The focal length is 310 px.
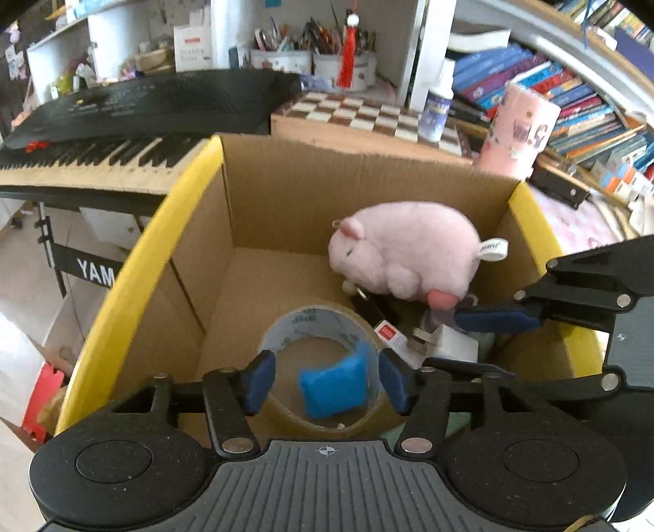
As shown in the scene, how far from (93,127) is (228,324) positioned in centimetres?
51.7

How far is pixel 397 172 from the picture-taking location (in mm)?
202

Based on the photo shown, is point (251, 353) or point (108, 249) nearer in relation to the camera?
point (251, 353)

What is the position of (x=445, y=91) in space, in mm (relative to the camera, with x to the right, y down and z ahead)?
(146, -240, 309)

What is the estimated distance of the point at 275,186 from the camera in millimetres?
221

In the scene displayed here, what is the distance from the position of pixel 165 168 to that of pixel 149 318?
11.49 inches

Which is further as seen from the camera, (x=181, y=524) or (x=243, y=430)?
(x=243, y=430)

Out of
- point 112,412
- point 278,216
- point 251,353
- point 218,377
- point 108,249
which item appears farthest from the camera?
point 108,249

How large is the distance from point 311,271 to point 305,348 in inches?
2.99

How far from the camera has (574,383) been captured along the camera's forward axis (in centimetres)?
8.1

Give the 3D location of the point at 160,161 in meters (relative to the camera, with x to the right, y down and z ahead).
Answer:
(-0.229, -0.163, 0.345)

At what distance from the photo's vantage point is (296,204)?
233 millimetres

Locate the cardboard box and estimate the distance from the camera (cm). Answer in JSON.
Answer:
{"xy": [285, 196], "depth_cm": 22.8}

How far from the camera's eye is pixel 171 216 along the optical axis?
144 mm

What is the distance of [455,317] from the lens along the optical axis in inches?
6.61

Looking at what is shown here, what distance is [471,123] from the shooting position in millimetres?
461

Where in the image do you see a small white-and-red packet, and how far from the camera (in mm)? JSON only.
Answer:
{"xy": [388, 332], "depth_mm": 202}

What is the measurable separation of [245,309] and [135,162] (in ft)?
0.989

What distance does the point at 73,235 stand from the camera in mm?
1125
